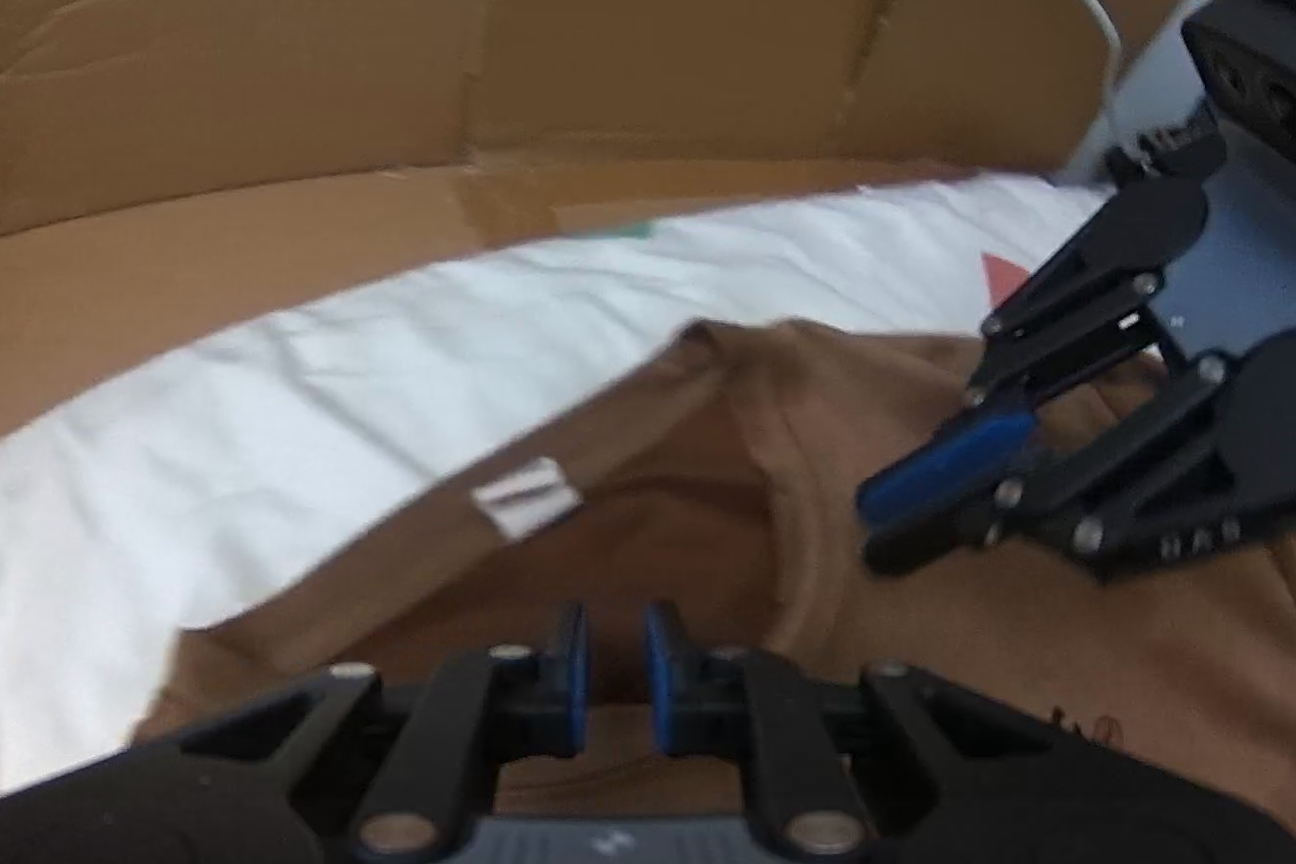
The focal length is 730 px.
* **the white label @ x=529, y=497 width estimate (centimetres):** 2.4
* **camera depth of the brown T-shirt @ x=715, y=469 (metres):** 0.204
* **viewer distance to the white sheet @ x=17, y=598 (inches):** 6.0
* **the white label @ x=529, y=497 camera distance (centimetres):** 19.8
